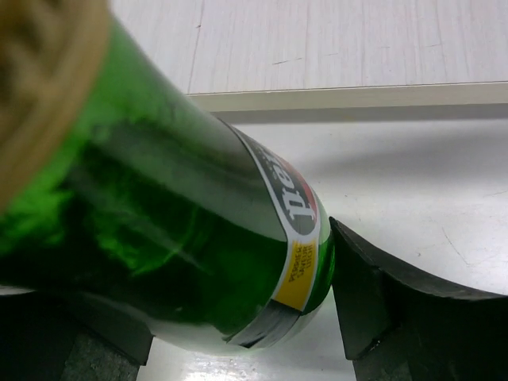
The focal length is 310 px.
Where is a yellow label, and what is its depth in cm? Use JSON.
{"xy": [294, 293], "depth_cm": 9.5}
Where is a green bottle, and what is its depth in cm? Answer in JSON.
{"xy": [226, 208], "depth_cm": 7.5}
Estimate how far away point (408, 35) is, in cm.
13.6
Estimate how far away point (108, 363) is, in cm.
8.8
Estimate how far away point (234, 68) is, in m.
0.147
